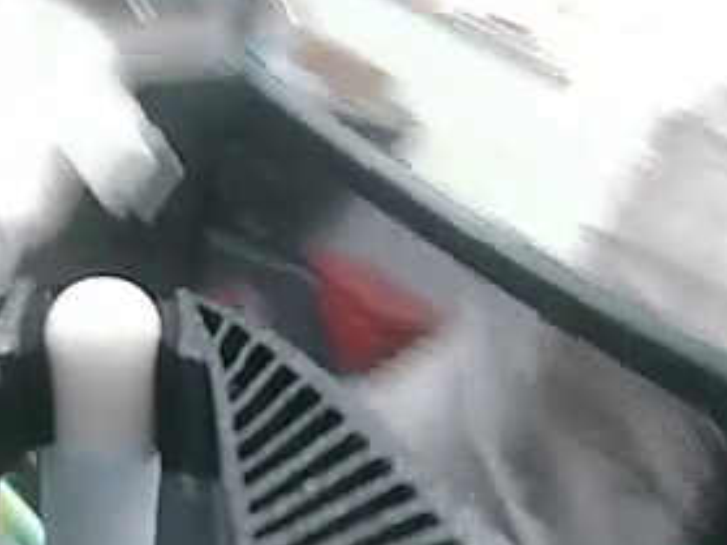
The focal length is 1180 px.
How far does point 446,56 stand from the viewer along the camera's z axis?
2.510 meters

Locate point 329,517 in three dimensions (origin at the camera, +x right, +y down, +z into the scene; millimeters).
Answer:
(-3, 19, 96)

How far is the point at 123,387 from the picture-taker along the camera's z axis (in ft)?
0.403

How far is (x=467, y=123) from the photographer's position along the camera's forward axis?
2486mm

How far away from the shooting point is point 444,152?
99.04 inches

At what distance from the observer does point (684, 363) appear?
0.576 metres

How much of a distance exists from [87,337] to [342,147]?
0.508 m

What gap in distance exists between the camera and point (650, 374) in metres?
0.587

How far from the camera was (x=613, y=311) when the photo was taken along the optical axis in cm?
57.6

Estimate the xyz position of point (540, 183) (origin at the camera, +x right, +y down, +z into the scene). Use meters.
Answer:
(0.346, -0.177, 2.409)

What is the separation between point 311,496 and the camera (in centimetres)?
9.8

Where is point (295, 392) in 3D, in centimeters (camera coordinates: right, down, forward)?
(-0.6, 1.1, 11.0)

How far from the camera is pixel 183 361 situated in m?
0.118
